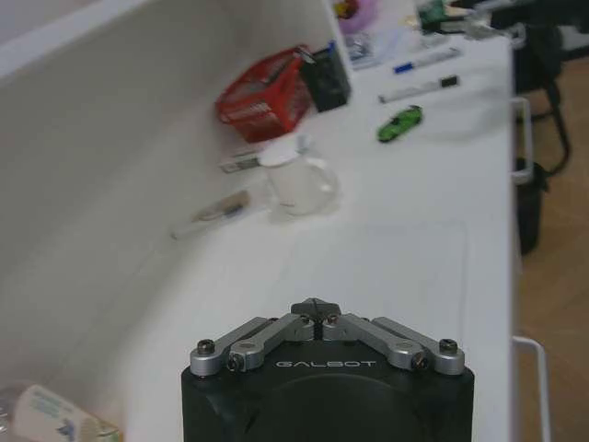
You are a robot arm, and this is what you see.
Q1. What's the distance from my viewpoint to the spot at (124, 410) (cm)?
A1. Approx. 42.0 cm.

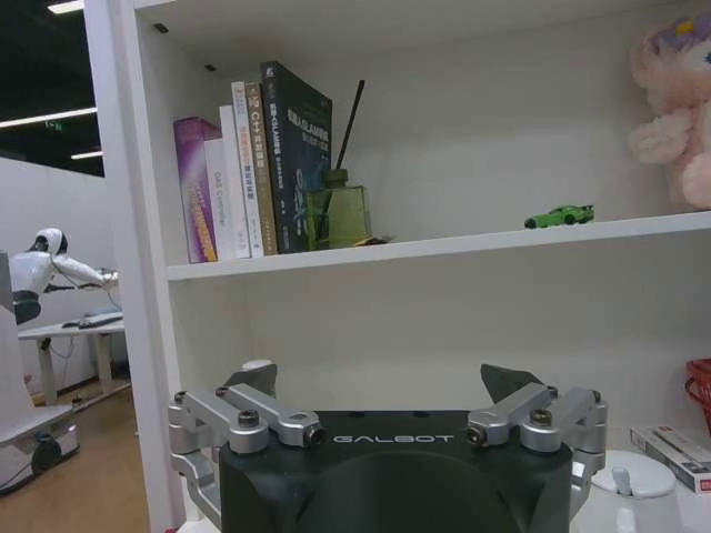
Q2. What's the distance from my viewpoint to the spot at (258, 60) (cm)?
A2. Approx. 71.7 cm.

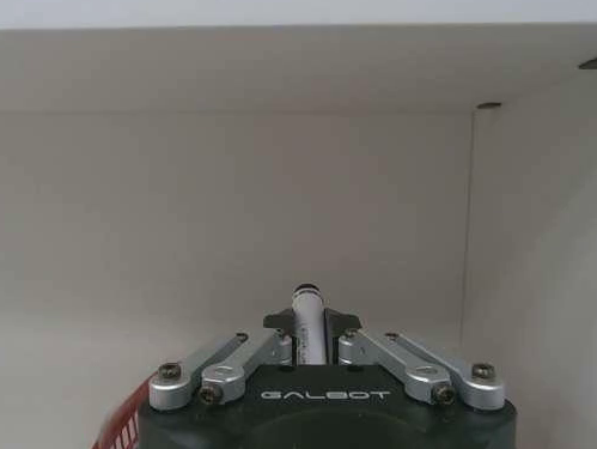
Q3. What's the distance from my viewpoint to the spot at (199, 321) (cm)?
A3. Approx. 40.8 cm.

